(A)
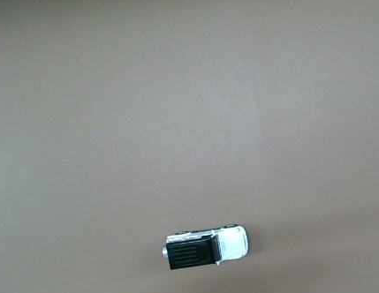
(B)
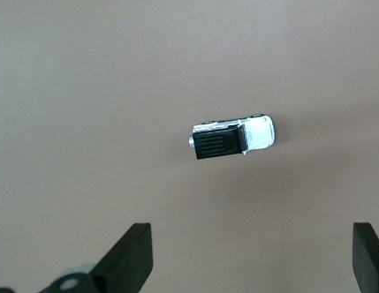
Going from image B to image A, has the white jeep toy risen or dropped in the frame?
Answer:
dropped
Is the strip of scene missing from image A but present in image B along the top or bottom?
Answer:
bottom
